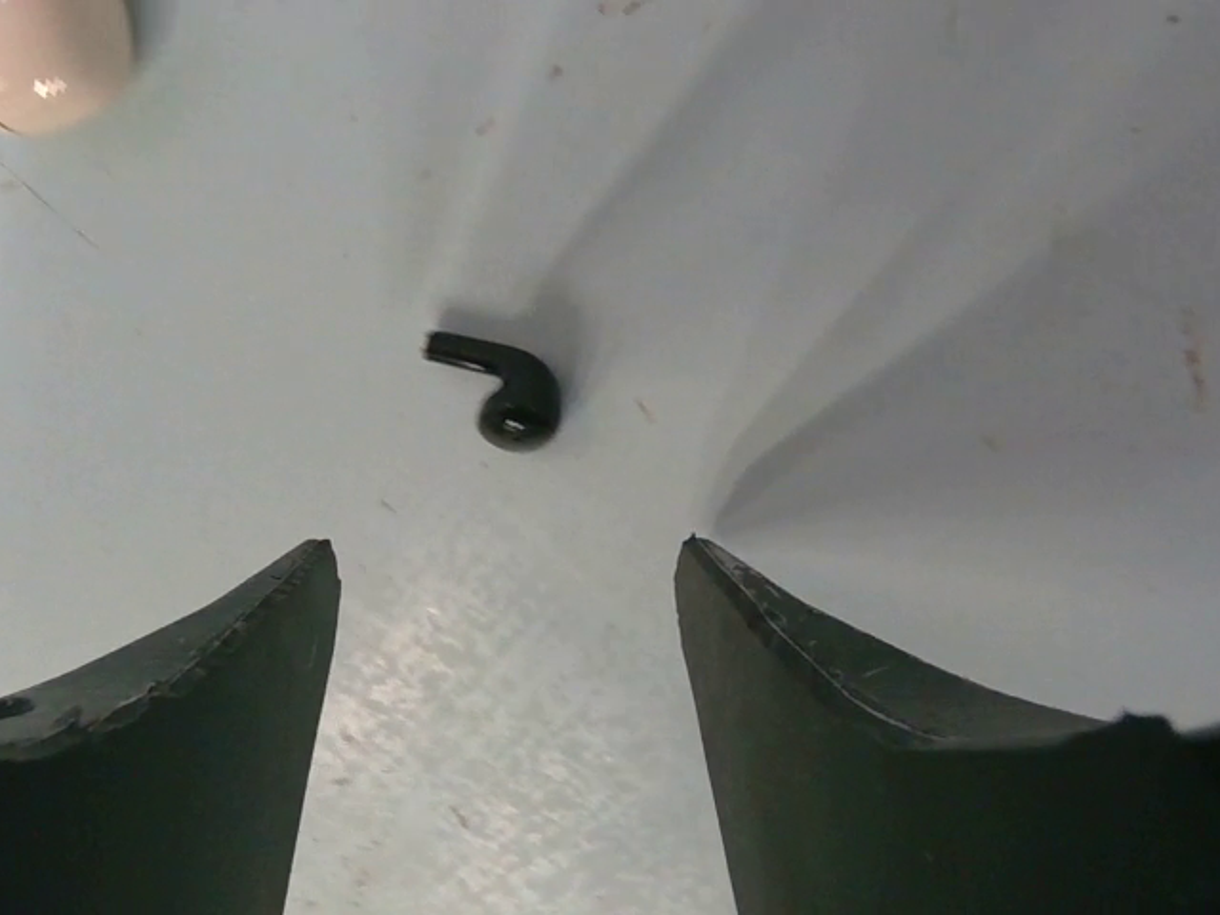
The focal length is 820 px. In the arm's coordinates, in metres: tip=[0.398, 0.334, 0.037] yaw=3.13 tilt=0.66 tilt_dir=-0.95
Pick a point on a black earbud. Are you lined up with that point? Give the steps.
Black earbud: at (517, 420)
Going straight down, the gripper lands at: (548, 513)
Error right in the picture ~ -0.002 m
Error up in the picture ~ 0.022 m
Picture right, in the arm's axes = (cos(yaw), sin(yaw)) = (cos(3.13), sin(3.13)) = (-1.000, 0.012)
Picture up, in the arm's axes = (-sin(yaw), cos(yaw)) = (-0.012, -1.000)
Move = error right * picture right + error up * picture up = -0.002 * (-1.000, 0.012) + 0.022 * (-0.012, -1.000) = (0.002, -0.022) m
Goal = tip + move = (0.398, 0.334) + (0.002, -0.022) = (0.400, 0.312) m
Distance to move = sqrt(0.002**2 + (-0.022)**2) = 0.022 m
Lined up (within 0.02 m)? 0.022 >= 0.02, so no
